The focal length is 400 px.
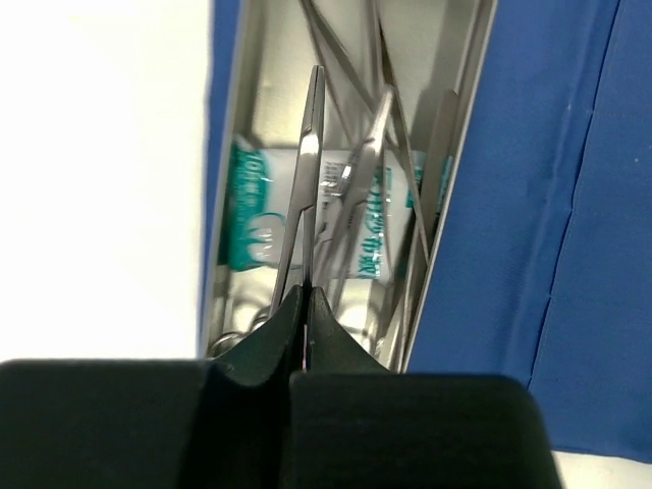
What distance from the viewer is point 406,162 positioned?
0.519 feet

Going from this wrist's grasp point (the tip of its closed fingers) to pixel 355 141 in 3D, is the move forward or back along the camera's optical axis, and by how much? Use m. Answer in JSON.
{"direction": "forward", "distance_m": 0.022}

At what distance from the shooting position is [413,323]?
0.599 feet

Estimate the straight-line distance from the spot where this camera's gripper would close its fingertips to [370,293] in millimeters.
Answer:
43

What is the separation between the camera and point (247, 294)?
192 mm

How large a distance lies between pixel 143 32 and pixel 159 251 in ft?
0.323

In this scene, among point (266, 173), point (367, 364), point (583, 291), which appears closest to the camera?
point (367, 364)

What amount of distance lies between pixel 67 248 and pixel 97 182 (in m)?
0.038

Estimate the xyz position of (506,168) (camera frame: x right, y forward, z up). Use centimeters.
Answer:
(7.9, 17.1, 3.4)

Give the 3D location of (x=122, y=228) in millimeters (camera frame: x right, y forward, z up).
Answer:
(-98, 193, 9)

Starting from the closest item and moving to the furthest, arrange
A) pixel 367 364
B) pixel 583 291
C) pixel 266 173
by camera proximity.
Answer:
pixel 367 364 < pixel 266 173 < pixel 583 291

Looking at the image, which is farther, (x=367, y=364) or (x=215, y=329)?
(x=215, y=329)

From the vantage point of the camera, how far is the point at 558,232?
0.175 m

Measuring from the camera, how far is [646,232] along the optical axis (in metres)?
0.171

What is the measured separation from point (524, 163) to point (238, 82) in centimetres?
12.7

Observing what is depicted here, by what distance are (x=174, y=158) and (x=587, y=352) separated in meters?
0.213

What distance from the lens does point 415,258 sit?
6.72 inches

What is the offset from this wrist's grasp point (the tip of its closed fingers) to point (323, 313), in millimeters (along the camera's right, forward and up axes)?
(6, -36, -1)

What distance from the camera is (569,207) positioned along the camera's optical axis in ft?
0.565

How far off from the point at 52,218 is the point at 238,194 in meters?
0.106

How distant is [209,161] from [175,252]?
47mm

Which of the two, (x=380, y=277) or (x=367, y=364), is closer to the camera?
(x=367, y=364)

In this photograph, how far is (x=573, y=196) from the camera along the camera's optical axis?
0.561 ft

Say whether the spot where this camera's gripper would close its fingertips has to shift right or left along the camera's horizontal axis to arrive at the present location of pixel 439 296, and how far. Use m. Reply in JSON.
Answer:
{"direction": "right", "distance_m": 0.060}

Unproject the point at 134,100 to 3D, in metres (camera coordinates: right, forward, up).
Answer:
(-0.086, 0.179, 0.067)

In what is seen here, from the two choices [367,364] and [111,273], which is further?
[111,273]

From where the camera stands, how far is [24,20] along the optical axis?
176mm
